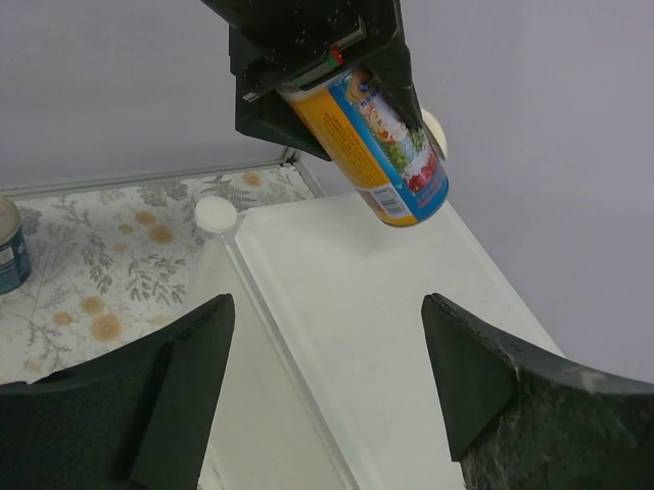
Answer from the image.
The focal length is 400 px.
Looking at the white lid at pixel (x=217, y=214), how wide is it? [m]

around 0.034 m

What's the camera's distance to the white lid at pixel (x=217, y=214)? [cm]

around 33.9 cm

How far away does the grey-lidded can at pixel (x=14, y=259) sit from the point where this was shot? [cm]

around 48.7 cm

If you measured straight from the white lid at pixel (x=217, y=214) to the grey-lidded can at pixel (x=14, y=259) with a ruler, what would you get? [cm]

around 33.1 cm

